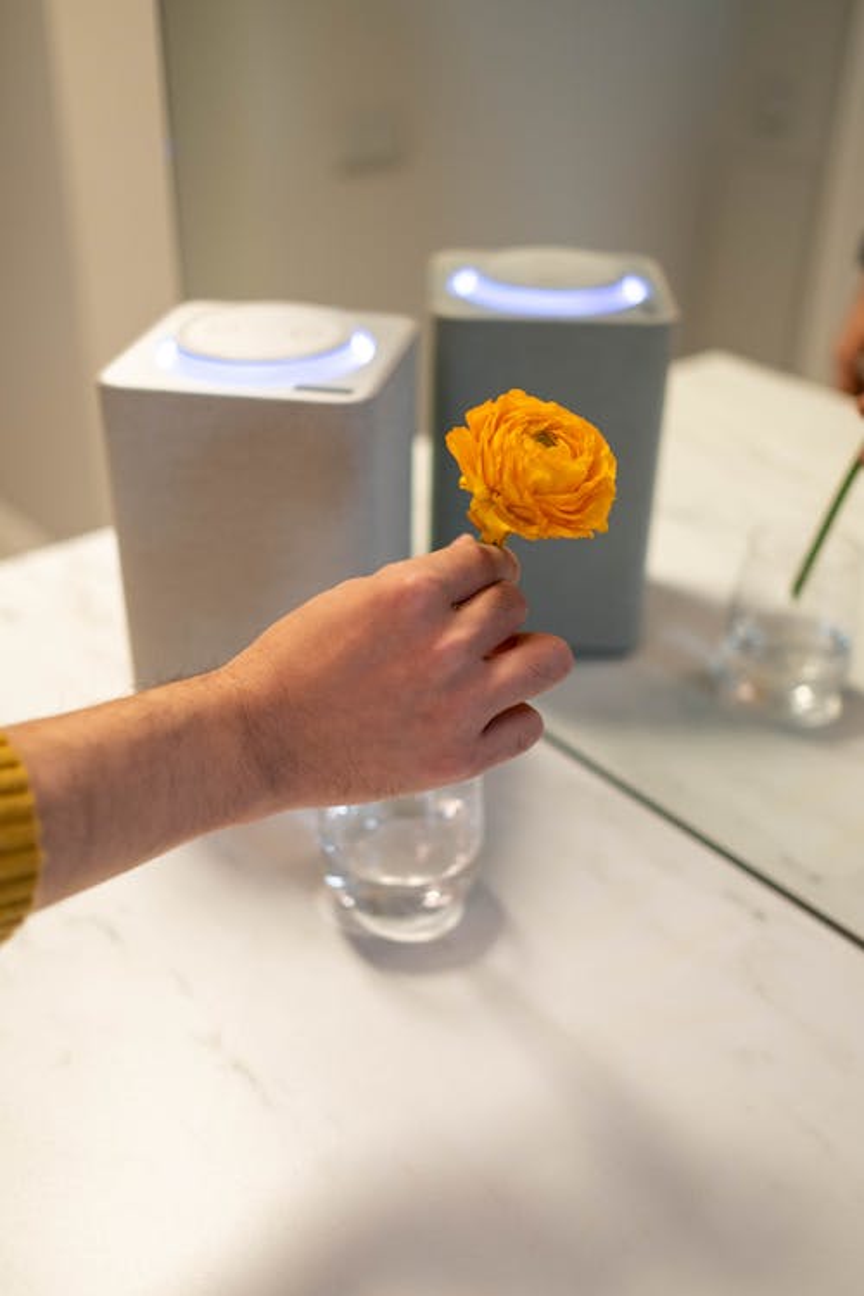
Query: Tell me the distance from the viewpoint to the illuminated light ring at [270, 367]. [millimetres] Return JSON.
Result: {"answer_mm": 898}
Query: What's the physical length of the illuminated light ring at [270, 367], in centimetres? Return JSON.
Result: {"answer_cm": 10.5}
